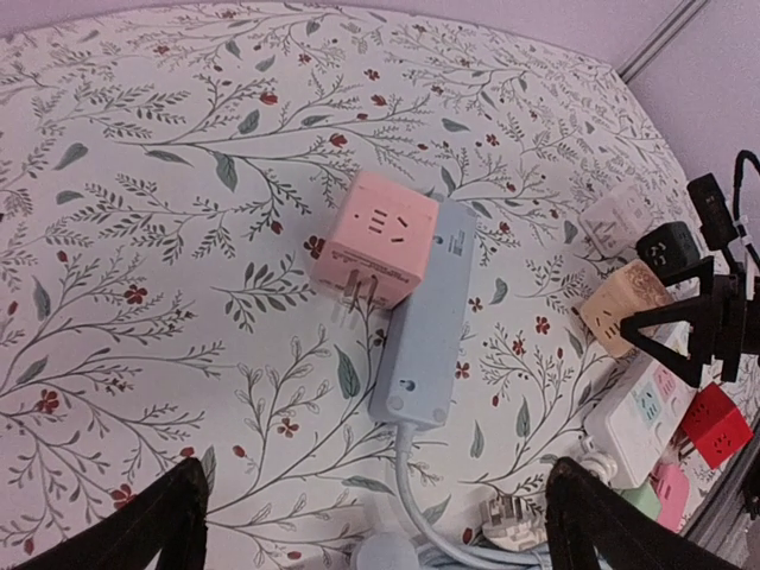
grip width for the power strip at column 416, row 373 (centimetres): 4.4
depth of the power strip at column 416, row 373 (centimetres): 23.8
